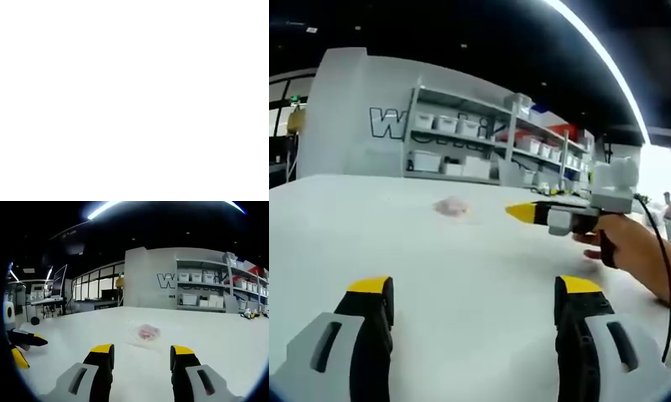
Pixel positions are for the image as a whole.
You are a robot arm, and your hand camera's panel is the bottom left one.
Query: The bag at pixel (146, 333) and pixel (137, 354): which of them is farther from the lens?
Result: The bag at pixel (146, 333).
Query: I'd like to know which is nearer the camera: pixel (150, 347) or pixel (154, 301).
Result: Pixel (150, 347).
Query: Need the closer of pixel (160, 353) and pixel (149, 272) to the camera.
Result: Pixel (160, 353).
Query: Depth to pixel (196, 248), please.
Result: About 206.6 cm.
